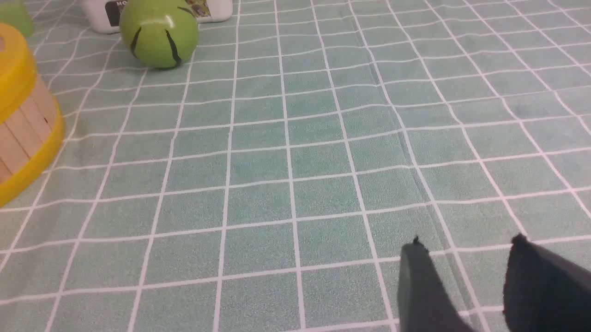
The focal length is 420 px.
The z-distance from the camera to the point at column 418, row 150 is 0.323 metres.
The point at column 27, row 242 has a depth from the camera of 0.285 metres.
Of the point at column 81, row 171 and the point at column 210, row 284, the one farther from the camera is the point at column 81, row 171.
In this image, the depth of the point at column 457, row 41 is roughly 0.441 metres.
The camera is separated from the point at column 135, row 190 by 0.314 metres.
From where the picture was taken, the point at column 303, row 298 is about 0.240 metres away.
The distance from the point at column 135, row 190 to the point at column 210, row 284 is 0.108 metres.
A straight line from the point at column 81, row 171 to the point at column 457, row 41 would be 0.382 metres long.
